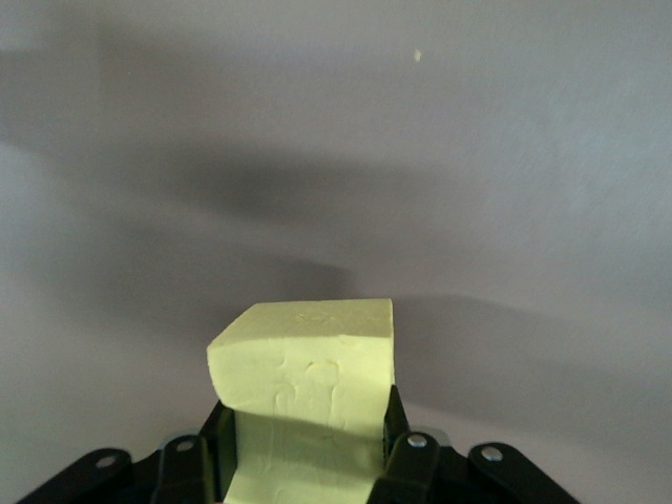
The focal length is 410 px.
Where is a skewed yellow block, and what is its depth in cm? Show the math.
Position in the image: (301, 368)
Edge pixels: (222, 401), (386, 401)
Size in the image = 386 - 222 = 164 px
Physical size ≈ 5.3 cm
Distance from the camera = focal length · physical size / size in the image = 410 · 5.3 / 164 = 13.2 cm
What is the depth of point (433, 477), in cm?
9.8
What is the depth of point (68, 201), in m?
0.283
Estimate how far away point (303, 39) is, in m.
0.222
